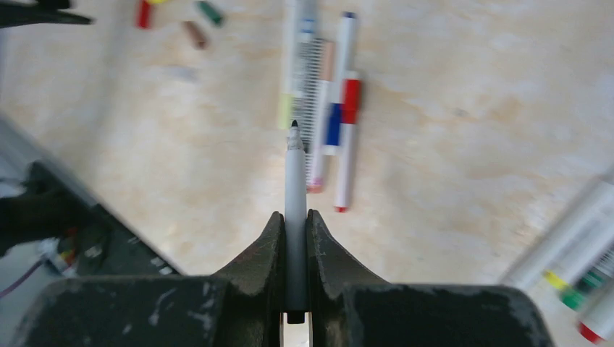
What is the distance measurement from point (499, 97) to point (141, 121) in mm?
358

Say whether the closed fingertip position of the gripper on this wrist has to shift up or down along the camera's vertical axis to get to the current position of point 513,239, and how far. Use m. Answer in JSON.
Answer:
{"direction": "down", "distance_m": 0.023}

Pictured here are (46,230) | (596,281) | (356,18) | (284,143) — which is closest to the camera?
(596,281)

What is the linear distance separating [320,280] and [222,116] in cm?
26.7

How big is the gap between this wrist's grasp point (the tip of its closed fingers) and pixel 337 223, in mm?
121

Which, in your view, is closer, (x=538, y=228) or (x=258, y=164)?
(x=538, y=228)

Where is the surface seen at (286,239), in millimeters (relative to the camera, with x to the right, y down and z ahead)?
(-7, 22, 106)

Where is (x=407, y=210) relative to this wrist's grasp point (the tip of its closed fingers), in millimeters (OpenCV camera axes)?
(80, 6, 90)

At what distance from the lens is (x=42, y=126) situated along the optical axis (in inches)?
18.00

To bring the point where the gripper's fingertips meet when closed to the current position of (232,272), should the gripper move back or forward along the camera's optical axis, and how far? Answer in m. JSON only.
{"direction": "back", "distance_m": 0.071}

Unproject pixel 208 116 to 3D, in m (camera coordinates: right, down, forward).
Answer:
(-0.100, -0.061, 0.318)

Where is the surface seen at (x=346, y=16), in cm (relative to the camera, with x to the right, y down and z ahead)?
(3.1, -12.5, 24.5)

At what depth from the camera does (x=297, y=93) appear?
10.36 inches

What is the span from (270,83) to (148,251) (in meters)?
0.25

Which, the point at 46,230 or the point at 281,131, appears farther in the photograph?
the point at 46,230

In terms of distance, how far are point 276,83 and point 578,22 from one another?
0.703 feet

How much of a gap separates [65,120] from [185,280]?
0.52m

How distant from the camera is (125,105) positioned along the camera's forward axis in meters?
0.37

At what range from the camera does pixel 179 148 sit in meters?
0.34

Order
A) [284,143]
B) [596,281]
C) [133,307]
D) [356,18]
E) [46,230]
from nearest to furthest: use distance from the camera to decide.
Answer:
[133,307] < [596,281] < [356,18] < [284,143] < [46,230]

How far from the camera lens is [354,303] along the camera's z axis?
0.107 ft

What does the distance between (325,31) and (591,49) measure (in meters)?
0.18

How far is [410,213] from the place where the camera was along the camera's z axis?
23.8cm

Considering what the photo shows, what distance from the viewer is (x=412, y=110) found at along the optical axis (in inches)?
9.19

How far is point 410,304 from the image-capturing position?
3.3 centimetres

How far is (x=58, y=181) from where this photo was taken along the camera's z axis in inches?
17.05
